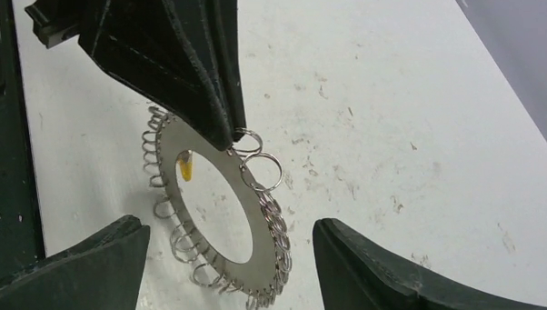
Prompt: quick q: pixel x=278, y=127 under 0.6 m from the cam?
Response: yes

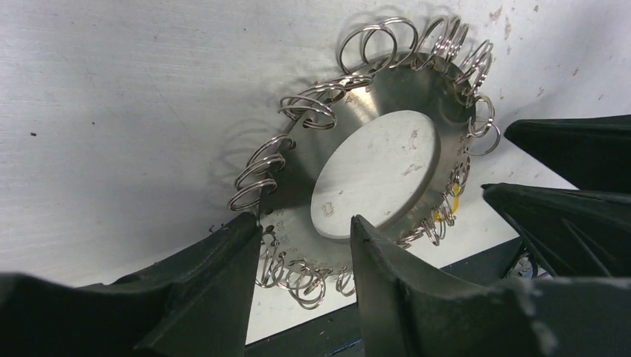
Prompt: quick q: pixel x=274, y=277 under 0.12 m from the cam?
Response: no

